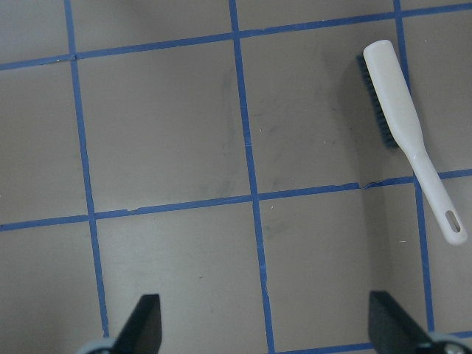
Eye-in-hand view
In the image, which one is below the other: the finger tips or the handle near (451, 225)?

the finger tips

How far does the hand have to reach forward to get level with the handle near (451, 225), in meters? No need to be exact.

0.25 m

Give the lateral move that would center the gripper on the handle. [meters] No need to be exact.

right 0.25 m

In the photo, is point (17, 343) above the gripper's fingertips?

no

